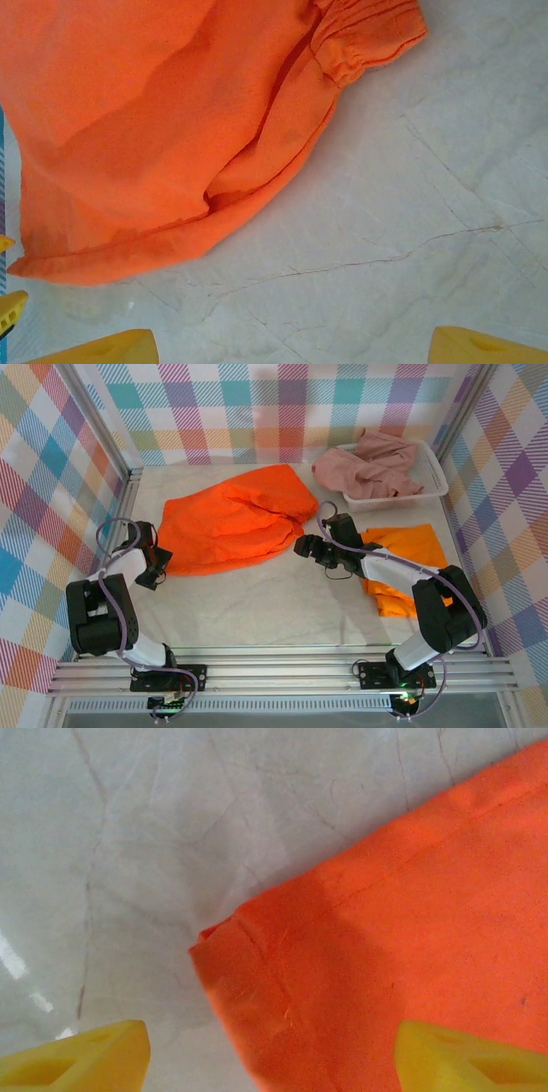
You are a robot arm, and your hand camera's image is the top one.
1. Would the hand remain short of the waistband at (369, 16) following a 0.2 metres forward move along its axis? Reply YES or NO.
NO
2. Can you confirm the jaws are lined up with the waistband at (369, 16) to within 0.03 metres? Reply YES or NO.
NO
